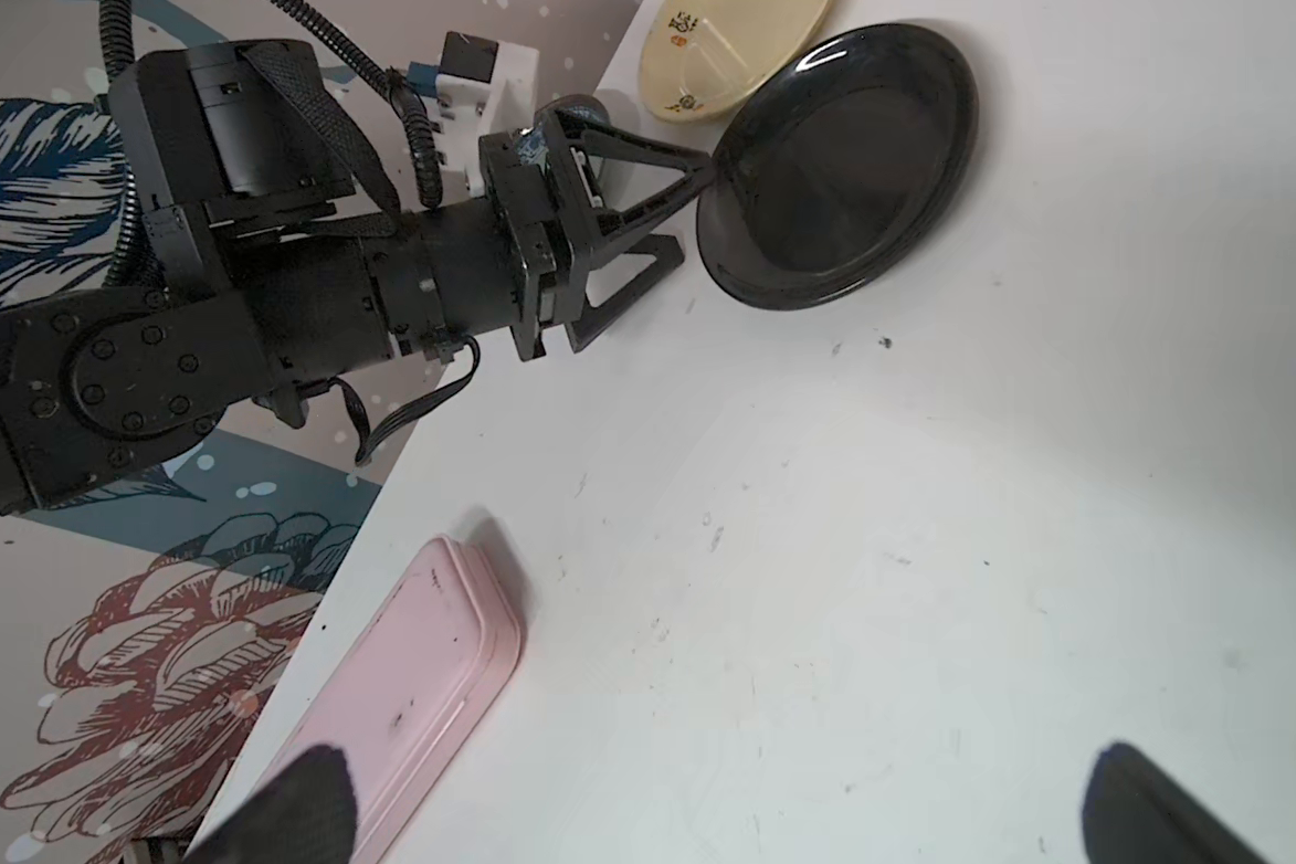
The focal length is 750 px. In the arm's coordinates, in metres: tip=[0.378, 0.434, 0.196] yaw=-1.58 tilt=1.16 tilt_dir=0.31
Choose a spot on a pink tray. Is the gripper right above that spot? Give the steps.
Pink tray: at (410, 691)
Going straight down, the gripper lands at: (1074, 837)
Gap right in the image ≈ -0.286 m
Gap up in the image ≈ 0.066 m
Image right, in the arm's axes = (cos(yaw), sin(yaw)) = (cos(-1.58), sin(-1.58)) = (-0.009, -1.000)
Image up, in the arm's axes = (-sin(yaw), cos(yaw)) = (1.000, -0.009)
Move = gap right × image right + gap up × image up = -0.286 × (-0.009, -1.000) + 0.066 × (1.000, -0.009) = (0.069, 0.285) m
Target = tip + move = (0.378, 0.434) + (0.069, 0.285) = (0.447, 0.719) m
Distance to move = √(0.069² + 0.285²) = 0.293 m
Lined up (within 0.02 m)? 0.293 ≥ 0.02, so no
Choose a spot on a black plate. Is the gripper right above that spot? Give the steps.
Black plate: at (845, 153)
Going straight down, the gripper lands at: (1074, 837)
Gap right in the image ≈ -0.033 m
Gap up in the image ≈ 0.275 m
Image right, in the arm's axes = (cos(yaw), sin(yaw)) = (cos(-1.58), sin(-1.58)) = (-0.009, -1.000)
Image up, in the arm's axes = (-sin(yaw), cos(yaw)) = (1.000, -0.009)
Move = gap right × image right + gap up × image up = -0.033 × (-0.009, -1.000) + 0.275 × (1.000, -0.009) = (0.275, 0.031) m
Target = tip + move = (0.378, 0.434) + (0.275, 0.031) = (0.653, 0.465) m
Distance to move = √(0.275² + 0.031²) = 0.277 m
Lined up (within 0.02 m)? 0.277 ≥ 0.02, so no
